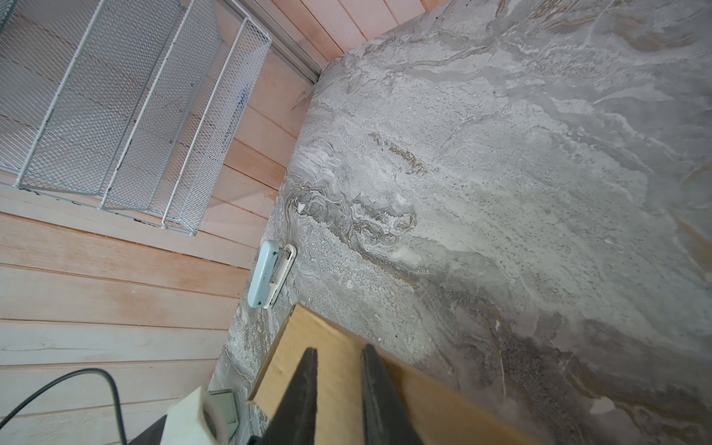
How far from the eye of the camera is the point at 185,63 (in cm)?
41.8

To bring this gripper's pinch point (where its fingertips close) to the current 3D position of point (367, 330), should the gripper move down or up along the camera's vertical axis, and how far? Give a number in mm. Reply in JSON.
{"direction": "down", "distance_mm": 64}

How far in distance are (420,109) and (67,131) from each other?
0.492m

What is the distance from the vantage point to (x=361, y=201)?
13.54 inches

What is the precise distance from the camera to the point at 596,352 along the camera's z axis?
15.5 cm

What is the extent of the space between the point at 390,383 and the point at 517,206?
0.650 feet

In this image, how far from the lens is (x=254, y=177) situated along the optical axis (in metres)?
0.563

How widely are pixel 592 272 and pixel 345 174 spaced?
292 millimetres

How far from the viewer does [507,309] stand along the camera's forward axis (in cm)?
19.3

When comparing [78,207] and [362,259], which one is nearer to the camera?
[362,259]

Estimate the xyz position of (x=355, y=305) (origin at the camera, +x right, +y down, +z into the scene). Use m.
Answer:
(0.016, 0.095, 0.298)

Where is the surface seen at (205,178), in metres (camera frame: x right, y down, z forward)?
(-0.215, -0.060, 0.393)

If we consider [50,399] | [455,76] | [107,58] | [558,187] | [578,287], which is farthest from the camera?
[50,399]

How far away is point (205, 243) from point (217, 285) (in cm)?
9.4

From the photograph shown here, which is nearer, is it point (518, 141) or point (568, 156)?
point (568, 156)

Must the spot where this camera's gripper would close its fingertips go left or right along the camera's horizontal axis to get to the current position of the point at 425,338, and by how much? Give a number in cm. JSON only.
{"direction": "right", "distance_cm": 7.7}

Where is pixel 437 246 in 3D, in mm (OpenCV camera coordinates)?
(96, 25, 248)

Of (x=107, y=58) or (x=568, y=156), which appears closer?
(x=568, y=156)

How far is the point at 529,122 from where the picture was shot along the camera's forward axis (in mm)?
222

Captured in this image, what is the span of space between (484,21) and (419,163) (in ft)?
0.556

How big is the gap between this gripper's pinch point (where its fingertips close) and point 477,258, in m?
0.173

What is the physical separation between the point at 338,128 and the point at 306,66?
0.226 metres

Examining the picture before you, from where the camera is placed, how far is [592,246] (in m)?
0.170

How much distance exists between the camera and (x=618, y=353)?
14.9cm

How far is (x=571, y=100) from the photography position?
0.204m

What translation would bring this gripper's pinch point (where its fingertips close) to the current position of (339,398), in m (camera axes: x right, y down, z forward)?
(-0.001, 0.010, -0.005)

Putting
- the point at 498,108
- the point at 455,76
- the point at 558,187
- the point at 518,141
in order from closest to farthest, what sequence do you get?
the point at 558,187 → the point at 518,141 → the point at 498,108 → the point at 455,76
